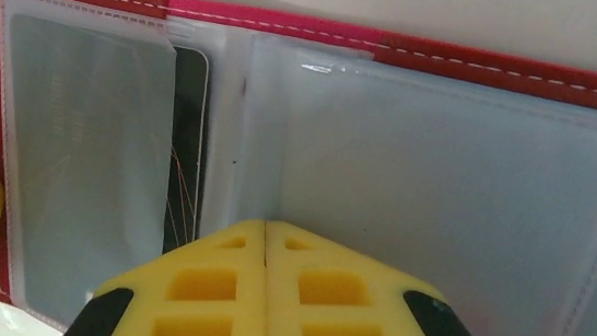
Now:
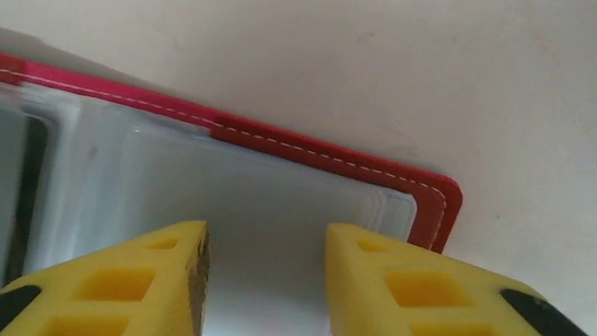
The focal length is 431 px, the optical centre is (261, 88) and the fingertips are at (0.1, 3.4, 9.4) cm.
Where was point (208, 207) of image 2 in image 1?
[383, 149]
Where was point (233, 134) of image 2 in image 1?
[404, 56]
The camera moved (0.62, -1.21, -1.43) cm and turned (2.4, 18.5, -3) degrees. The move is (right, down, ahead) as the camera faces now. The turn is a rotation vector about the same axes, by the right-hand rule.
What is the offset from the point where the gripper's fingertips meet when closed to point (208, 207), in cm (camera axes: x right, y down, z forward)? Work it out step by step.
Same point in image 1: (383, 149)
Lens distortion: small
With the camera's turn undone = (383, 149) rotated by (-2.4, -18.5, 3) degrees = (237, 168)
Shift in y = 168 - 207 = -39 px
Pixels from centre = 168 - 88 = 80 px
Depth = (focal length * move down - pixels from centre * move ahead) / shift = (431 * (-1.21) - 80 * (-1.43)) / (-39) = (-521.51 - (-114.4)) / (-39) = -407.11 / (-39) = 10.4 cm
Right of the camera = (x - centre x) * depth / focal length = (208 - 261) * 10.4 / 431 = -1.3 cm
Down from the camera = (y - centre y) * depth / focal length = (207 - 88) * 10.4 / 431 = 2.9 cm
From the fingertips = (right, down, depth) - fingertips = (-1.3, 2.9, 10.4) - (0.1, 3.4, 9.4) = (-1.4, -0.5, 1.0) cm
Would the fingertips close on that exact spot? maybe
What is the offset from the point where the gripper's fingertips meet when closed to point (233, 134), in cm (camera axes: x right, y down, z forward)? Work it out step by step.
Same point in image 1: (404, 56)
Lens distortion: small
With the camera's turn undone = (404, 56) rotated by (-2.4, -18.5, 3) degrees = (261, 79)
Shift in y = 79 - 134 = -55 px
Pixels from centre = 79 - 88 = -9 px
Depth = (focal length * move down - pixels from centre * move ahead) / shift = (431 * (-1.21) - (-9) * (-1.43)) / (-55) = (-521.51 - 12.87) / (-55) = -534.38 / (-55) = 9.7 cm
Right of the camera = (x - centre x) * depth / focal length = (233 - 261) * 9.7 / 431 = -0.6 cm
Down from the camera = (y - centre y) * depth / focal length = (134 - 88) * 9.7 / 431 = 1.0 cm
From the fingertips = (right, down, depth) - fingertips = (-0.6, 1.0, 9.7) - (0.1, 3.4, 9.4) = (-0.7, -2.4, 0.3) cm
Would the fingertips close on that exact spot? no
